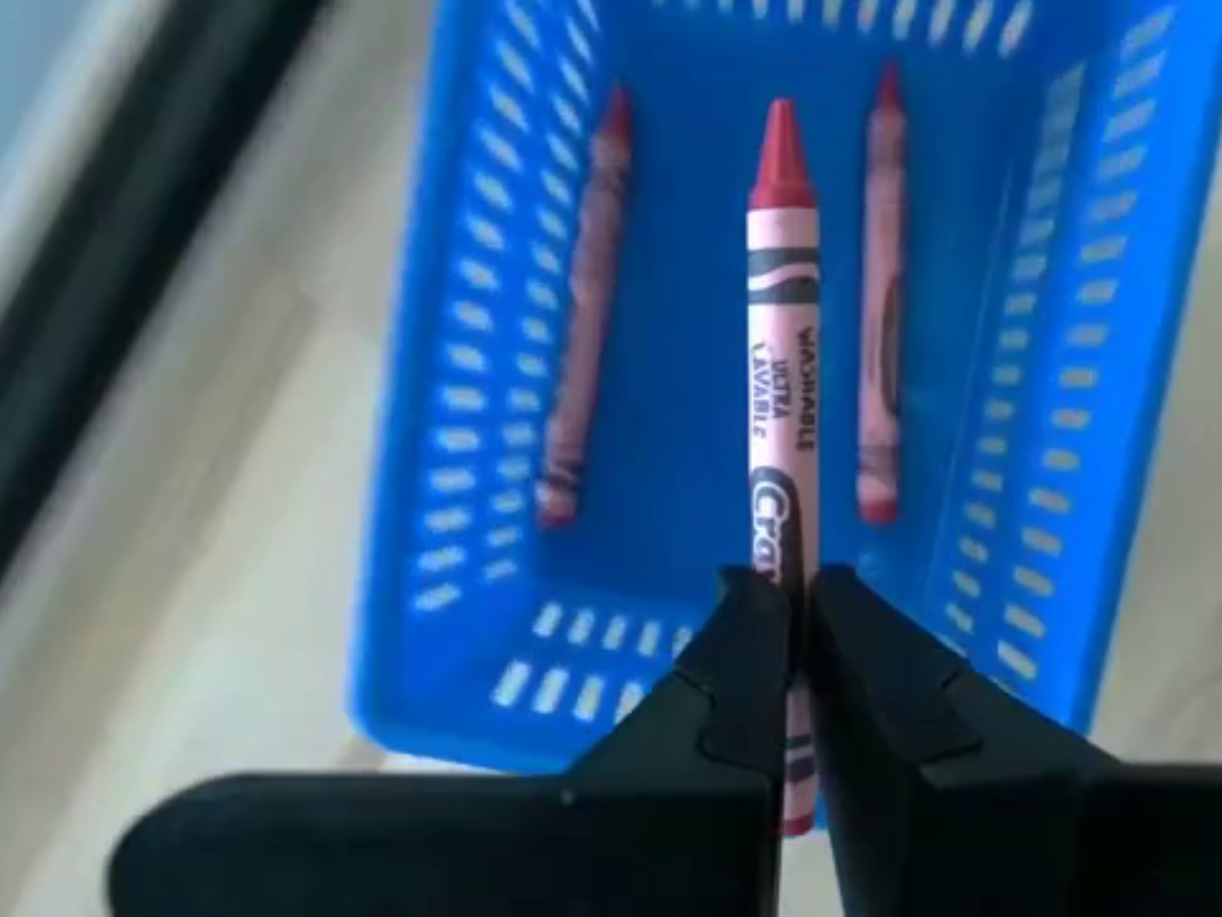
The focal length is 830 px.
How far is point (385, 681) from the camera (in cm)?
13.0
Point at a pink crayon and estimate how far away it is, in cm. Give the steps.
Pixel: (614, 149)
Endpoints: (554, 524), (622, 89)
Size in pixels = sqrt((622 - 554)^2 + (524 - 89)^2) = 440 px
Physical size ≈ 9.0 cm
Distance from the camera = focal length * physical size / size in pixels = 830 * 9.0 / 440 = 17.0 cm
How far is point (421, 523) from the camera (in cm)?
13.3
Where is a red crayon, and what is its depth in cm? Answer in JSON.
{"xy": [782, 217], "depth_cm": 9.3}
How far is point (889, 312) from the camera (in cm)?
16.5
